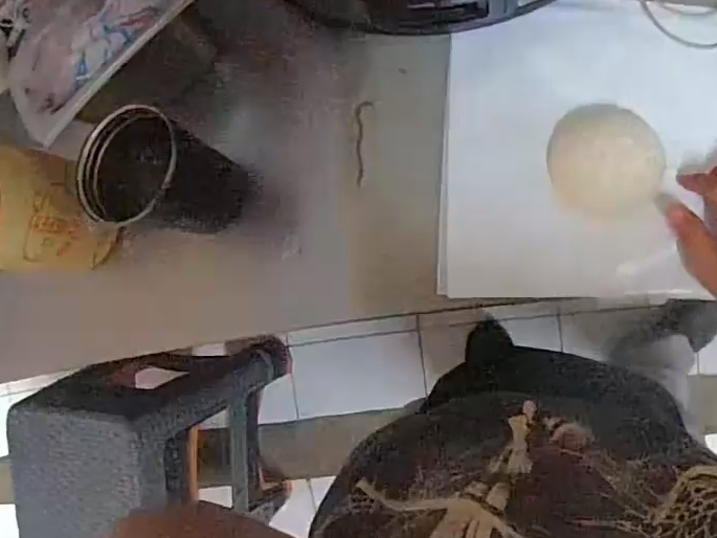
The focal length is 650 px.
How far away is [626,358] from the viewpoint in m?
1.167

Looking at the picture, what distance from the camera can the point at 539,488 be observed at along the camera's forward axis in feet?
1.060

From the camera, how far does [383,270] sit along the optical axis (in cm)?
56.4

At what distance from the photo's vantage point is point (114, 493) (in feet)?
2.946

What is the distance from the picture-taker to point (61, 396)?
918 mm
